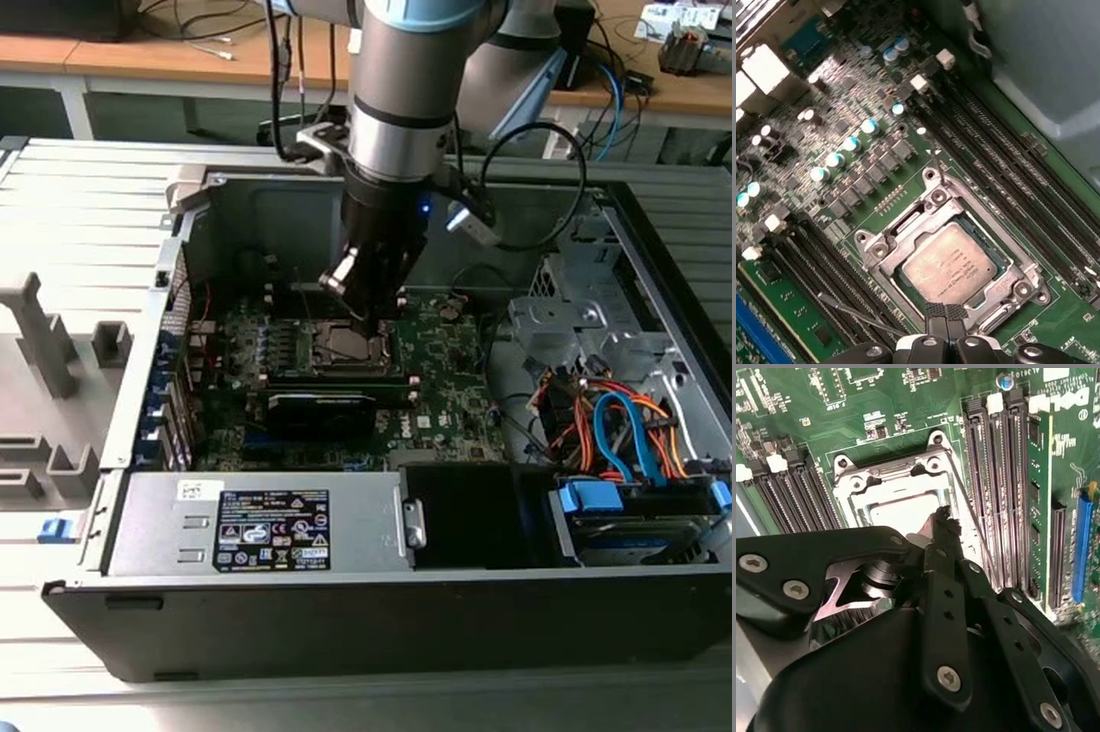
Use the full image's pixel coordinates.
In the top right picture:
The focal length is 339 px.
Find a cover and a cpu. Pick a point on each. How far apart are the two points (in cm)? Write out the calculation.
Cover: pixel (894, 244), depth ~ 19.8 cm
Cpu: pixel (949, 266), depth ~ 19.0 cm
Offset across the image ~ 3.3 cm
Depth offset = 19.8 - 19.0 = 0.8 cm
Straight-line distance = sqrt(offset across the image**2 + depth offset**2) = sqrt(3.3**2 + 0.8**2) = 3.4 cm
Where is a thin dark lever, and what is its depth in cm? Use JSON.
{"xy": [858, 314], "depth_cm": 19.6}
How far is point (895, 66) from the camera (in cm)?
20.4
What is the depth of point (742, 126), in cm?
20.3
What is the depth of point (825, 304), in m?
0.200
